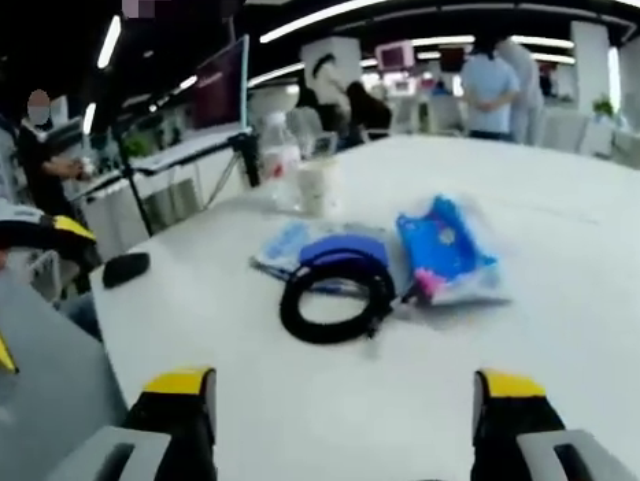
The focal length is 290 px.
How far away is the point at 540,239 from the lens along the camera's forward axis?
308mm

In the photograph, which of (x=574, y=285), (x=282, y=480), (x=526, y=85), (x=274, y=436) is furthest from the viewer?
(x=526, y=85)

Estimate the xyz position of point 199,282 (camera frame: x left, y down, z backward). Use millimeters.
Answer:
(160, 55, -357)

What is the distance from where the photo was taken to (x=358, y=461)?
0.139m

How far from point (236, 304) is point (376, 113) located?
9.181ft

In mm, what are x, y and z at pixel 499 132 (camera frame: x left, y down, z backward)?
(-1481, -920, -1961)

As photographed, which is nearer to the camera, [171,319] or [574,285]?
[574,285]

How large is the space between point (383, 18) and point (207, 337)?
19.585 feet

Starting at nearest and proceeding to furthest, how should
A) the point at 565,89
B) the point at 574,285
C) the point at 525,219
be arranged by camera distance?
the point at 574,285 → the point at 525,219 → the point at 565,89

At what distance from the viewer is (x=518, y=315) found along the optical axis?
21.2 cm

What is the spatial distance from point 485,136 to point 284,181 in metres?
2.275

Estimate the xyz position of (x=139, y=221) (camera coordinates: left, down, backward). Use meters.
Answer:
(1.143, -0.124, -1.569)

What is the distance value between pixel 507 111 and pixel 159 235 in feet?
8.425

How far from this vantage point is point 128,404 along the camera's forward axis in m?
0.188

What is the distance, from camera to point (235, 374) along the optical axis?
0.217 metres

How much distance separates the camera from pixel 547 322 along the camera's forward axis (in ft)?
0.633

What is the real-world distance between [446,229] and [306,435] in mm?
241

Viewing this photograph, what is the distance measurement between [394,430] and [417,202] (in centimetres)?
39.2

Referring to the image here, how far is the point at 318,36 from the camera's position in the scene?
4676 millimetres

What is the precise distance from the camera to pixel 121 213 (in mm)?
1480

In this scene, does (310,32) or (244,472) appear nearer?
(244,472)

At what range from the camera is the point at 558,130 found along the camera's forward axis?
124.0cm

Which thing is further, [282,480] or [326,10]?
[326,10]
